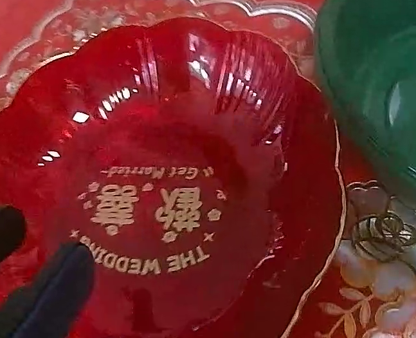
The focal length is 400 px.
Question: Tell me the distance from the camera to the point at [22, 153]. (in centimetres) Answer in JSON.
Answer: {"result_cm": 22.3}

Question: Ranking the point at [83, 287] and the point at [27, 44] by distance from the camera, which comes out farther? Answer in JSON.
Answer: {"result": "point at [27, 44]"}

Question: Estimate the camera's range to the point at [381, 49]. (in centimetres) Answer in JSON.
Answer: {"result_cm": 19.5}

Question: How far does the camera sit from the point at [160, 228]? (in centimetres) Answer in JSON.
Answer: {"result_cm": 20.1}

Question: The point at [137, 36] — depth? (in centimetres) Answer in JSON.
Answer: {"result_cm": 22.0}

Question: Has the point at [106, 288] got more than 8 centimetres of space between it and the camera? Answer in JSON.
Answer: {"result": true}

